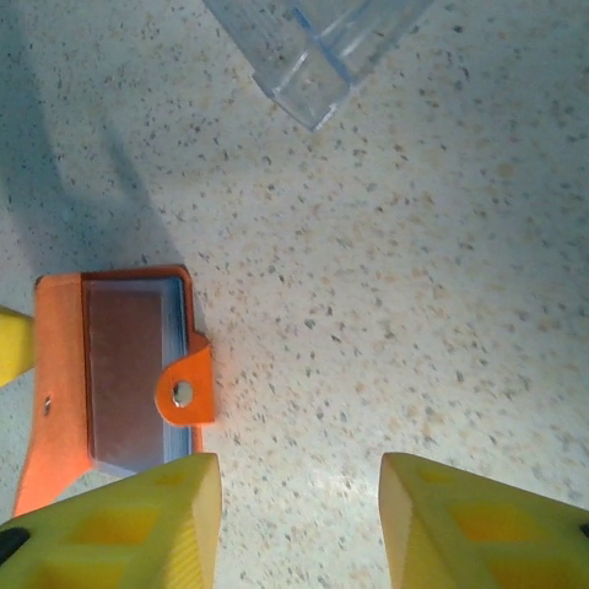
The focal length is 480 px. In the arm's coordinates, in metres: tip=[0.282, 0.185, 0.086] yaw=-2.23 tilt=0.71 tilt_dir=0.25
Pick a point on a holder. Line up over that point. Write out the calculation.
Holder: pixel (127, 368)
Where the gripper would land: (432, 395)
Gap right in the image ≈ -0.143 m
Gap up in the image ≈ -0.003 m
Image right, in the arm's axes = (cos(yaw), sin(yaw)) = (cos(-2.23), sin(-2.23)) = (-0.612, -0.790)
Image up, in the arm's axes = (-sin(yaw), cos(yaw)) = (0.790, -0.612)
Move = gap right * image right + gap up * image up = -0.143 * (-0.612, -0.790) + (-0.003) * (0.790, -0.612) = (0.085, 0.115) m
New position = tip + move = (0.282, 0.185) + (0.085, 0.115) = (0.367, 0.300) m
Length of the move = sqrt(0.085^2 + 0.115^2) = 0.143 m
Lined up to begin with (within 0.02 m)? 0.143 >= 0.02, so no
